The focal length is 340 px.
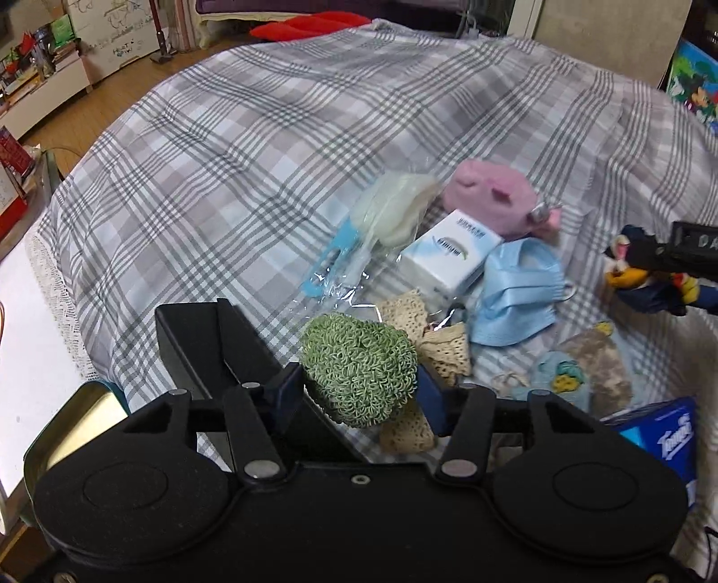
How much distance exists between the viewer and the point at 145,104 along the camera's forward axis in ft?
1.244

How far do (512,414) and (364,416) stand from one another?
0.062 m

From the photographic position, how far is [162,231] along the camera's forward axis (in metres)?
0.279

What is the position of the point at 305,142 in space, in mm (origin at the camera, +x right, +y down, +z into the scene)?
(-59, -155, 322)

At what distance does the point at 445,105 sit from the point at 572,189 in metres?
0.184

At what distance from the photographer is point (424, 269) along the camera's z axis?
238mm

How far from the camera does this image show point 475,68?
395 mm

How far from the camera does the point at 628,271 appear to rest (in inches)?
6.99

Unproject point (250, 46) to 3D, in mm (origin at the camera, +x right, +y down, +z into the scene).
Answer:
(-195, -425, 443)

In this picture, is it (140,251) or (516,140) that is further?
(516,140)

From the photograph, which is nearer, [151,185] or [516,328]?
[516,328]

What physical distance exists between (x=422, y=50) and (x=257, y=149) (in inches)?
12.49

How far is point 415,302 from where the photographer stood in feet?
0.733

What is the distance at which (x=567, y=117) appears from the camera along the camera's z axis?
1.284 feet

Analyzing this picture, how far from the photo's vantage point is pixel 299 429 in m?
0.184

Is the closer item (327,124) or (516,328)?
(516,328)

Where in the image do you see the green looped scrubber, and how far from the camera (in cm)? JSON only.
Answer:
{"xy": [359, 372], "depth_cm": 13.1}

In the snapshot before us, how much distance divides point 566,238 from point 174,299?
14.51 inches
